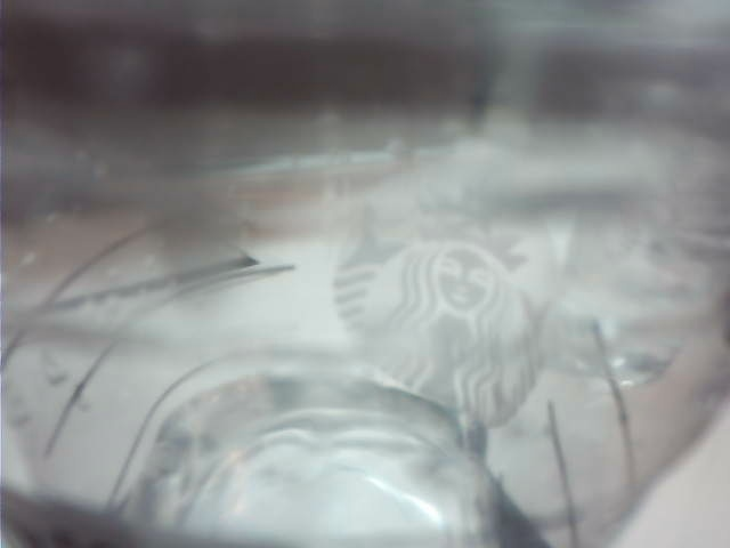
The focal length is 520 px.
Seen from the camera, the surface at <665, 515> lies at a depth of 0.19 m.
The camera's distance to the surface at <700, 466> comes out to 0.22 m.
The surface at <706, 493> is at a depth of 0.20 m.
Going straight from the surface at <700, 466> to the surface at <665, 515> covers 0.04 m.
